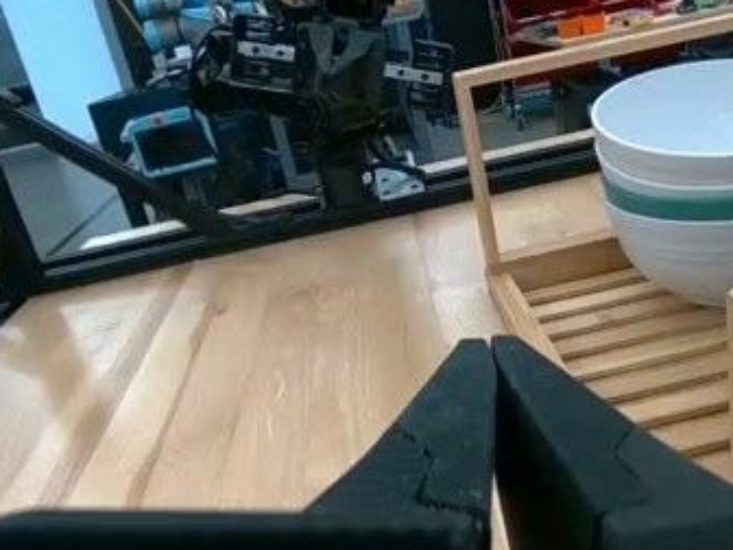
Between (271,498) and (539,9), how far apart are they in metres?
3.93

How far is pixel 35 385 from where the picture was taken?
0.57m

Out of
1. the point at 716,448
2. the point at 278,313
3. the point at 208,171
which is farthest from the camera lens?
the point at 208,171

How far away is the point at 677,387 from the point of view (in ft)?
1.23

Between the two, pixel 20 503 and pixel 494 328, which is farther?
pixel 494 328

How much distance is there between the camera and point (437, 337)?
497mm

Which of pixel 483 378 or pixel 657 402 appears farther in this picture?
pixel 657 402

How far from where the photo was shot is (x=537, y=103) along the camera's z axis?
409.8 centimetres

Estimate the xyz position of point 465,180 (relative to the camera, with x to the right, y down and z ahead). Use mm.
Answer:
(112, -106, 774)

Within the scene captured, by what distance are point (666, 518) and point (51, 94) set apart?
4.80 m

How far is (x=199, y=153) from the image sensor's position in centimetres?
273.1

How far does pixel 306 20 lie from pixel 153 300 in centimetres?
30.2

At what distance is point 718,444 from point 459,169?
20.21 inches

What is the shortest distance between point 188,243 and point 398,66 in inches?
12.70

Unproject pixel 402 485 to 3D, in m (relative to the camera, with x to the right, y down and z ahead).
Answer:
(0.003, 0.018, 0.062)

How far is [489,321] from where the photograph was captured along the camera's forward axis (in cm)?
50.0

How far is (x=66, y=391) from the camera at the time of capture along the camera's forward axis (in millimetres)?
551

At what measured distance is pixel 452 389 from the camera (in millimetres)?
84

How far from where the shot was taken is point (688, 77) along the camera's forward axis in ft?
1.49

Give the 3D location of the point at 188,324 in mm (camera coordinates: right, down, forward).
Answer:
(-151, 42, 619)

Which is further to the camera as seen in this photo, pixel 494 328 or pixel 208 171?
pixel 208 171

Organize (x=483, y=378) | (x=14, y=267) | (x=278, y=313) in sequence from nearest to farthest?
(x=483, y=378) → (x=278, y=313) → (x=14, y=267)

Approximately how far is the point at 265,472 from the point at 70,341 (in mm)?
321
